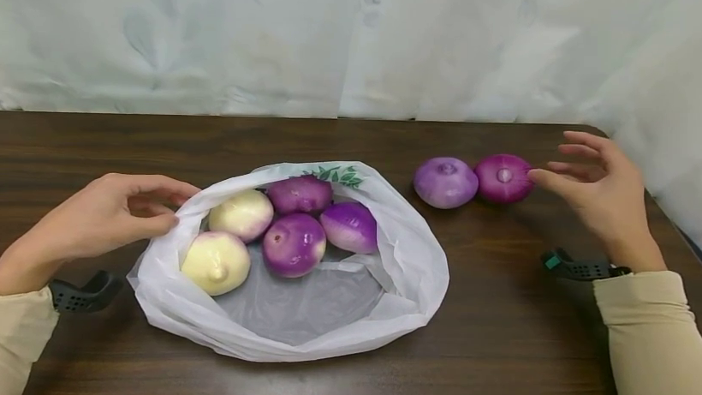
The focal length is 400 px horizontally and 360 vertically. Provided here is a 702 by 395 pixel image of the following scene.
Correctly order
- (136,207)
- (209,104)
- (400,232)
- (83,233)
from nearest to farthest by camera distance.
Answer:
1. (83,233)
2. (136,207)
3. (400,232)
4. (209,104)

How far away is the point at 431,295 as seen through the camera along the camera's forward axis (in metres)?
0.398

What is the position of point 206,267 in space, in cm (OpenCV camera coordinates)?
(-14.3, 7.7, 38.1)

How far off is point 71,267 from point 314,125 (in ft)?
1.320

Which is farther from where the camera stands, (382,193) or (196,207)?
(382,193)

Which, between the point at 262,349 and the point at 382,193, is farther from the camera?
the point at 382,193

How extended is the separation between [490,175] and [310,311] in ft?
1.006

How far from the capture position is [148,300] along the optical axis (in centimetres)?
34.6

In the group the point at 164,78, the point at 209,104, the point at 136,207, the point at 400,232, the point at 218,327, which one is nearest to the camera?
the point at 218,327

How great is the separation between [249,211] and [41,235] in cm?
20.4

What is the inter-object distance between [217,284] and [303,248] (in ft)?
0.319

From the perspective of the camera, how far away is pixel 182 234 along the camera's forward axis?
382 mm

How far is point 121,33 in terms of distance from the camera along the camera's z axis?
462 mm

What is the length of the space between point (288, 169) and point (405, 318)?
0.668ft

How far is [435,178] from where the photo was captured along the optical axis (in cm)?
52.9

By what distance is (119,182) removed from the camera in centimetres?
32.9

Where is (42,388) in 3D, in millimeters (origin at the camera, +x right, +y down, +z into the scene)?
(-290, 201, 346)

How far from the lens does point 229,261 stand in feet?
1.309

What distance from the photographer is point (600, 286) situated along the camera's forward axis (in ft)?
1.482

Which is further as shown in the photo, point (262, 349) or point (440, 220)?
point (440, 220)

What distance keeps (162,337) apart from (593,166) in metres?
0.549

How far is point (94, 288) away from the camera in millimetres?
324

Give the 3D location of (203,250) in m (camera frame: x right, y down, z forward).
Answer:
(-0.150, 0.060, 0.390)
